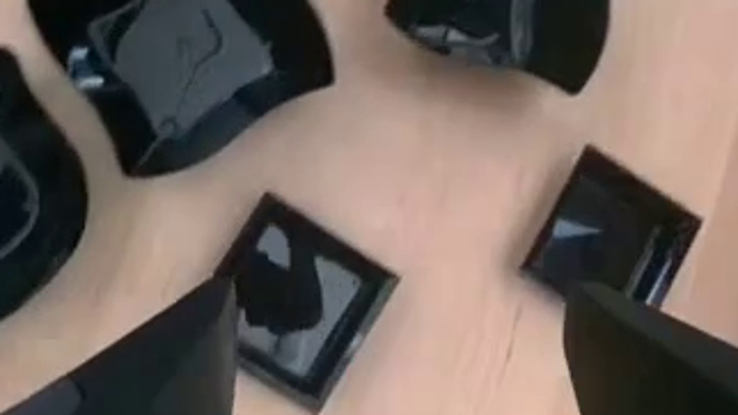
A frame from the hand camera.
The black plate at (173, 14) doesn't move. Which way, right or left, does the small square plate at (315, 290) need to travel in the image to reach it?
left
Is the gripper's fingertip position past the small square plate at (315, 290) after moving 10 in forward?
yes
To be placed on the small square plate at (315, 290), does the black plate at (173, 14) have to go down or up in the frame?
down
